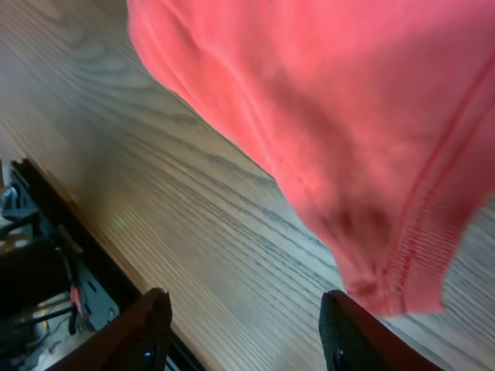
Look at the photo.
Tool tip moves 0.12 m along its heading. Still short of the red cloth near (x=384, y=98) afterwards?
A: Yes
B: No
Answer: B
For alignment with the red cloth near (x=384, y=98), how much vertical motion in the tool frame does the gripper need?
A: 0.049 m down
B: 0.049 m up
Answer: B
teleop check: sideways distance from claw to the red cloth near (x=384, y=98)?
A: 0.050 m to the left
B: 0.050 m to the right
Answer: B
